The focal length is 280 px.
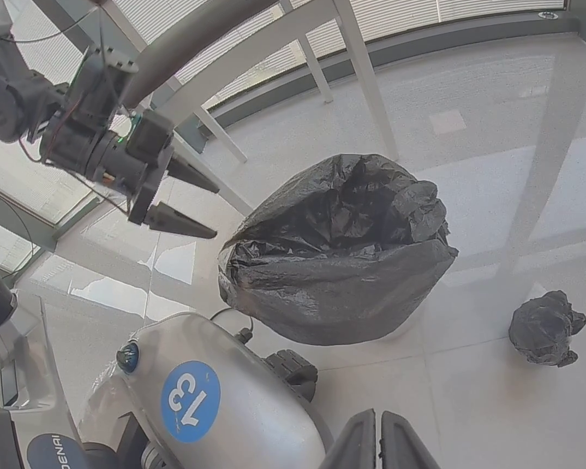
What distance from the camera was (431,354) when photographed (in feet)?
1.326

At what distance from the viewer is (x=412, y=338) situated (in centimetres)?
43.4

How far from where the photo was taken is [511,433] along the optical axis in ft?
0.906

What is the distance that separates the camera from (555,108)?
0.476 metres

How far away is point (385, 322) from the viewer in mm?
261

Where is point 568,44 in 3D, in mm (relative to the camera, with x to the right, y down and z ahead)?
(818, -671, 538)

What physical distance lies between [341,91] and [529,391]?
942 mm

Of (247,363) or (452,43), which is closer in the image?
(247,363)

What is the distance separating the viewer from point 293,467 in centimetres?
23.2

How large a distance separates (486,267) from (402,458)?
0.483m

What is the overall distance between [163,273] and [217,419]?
68.5 cm

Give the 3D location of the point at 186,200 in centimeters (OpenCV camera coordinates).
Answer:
(-37.0, -11.9, 100.0)

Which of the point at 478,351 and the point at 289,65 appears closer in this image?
the point at 478,351

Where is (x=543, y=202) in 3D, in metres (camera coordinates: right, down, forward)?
(0.475, -0.079, 0.407)

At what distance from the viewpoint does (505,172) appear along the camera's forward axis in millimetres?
477

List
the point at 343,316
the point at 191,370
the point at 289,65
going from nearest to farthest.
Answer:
the point at 343,316, the point at 191,370, the point at 289,65

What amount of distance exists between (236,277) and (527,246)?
485mm

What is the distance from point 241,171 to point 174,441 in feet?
2.504

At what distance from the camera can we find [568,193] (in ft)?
1.258

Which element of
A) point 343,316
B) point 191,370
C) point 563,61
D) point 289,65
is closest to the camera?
point 343,316

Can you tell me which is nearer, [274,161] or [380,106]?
[380,106]

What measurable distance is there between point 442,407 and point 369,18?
1.081 m

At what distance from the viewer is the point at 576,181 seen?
1.256 ft
